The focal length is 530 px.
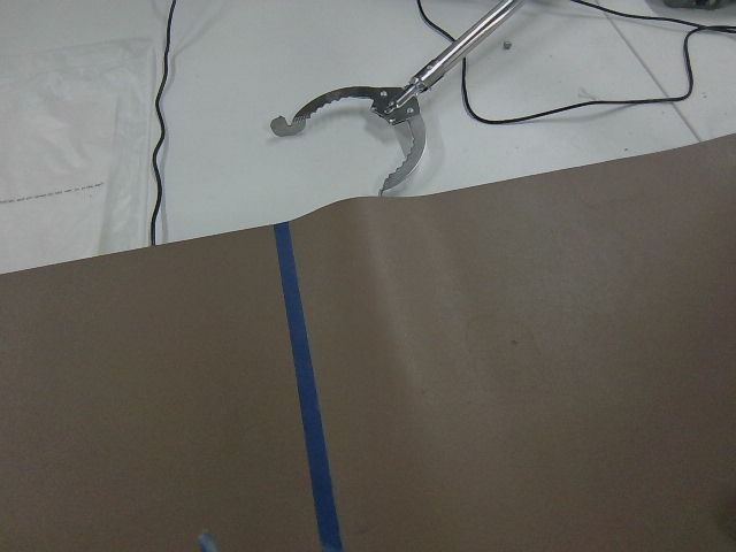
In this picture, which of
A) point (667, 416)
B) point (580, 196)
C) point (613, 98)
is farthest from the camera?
point (613, 98)

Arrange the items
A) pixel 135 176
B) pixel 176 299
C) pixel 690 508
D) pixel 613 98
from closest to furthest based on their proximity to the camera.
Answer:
pixel 690 508, pixel 176 299, pixel 135 176, pixel 613 98

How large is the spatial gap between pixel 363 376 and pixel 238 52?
1.561 feet

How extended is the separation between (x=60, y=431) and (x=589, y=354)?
0.30 m

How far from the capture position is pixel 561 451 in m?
0.28

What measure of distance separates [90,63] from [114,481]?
0.53m

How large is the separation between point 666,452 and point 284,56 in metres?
0.55

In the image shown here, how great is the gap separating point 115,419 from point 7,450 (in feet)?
0.19

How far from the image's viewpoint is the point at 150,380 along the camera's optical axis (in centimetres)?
30.5

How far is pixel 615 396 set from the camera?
0.953ft

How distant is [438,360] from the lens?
0.997ft

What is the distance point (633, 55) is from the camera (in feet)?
1.97

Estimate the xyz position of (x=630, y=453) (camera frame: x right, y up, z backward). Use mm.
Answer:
(135, -90, -274)

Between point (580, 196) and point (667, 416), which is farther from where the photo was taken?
point (580, 196)

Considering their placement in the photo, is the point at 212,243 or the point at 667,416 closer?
the point at 667,416

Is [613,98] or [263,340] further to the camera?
[613,98]

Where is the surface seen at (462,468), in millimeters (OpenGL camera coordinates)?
(48, -97, -273)

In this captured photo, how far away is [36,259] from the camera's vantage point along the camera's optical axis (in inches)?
18.83

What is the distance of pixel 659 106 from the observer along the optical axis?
21.99 inches

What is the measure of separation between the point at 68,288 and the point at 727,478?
1.274ft

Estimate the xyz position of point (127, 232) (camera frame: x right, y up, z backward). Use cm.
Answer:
(-22.1, 4.3, -49.1)

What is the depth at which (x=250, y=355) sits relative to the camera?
1.016ft

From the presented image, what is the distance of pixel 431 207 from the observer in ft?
1.18
